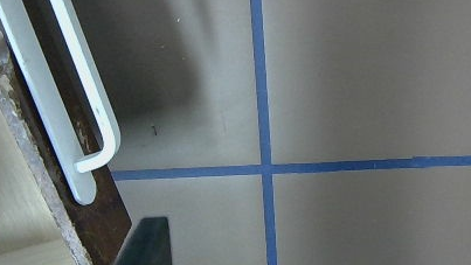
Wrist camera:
> What planar move lines the claw up with the handle seen at <40, 40>, no forward motion?
left 0.164 m and up 0.037 m
> Project the fingertip-to-handle seen at <40, 40> vector onto the approach axis: how long is it?
0.168 m
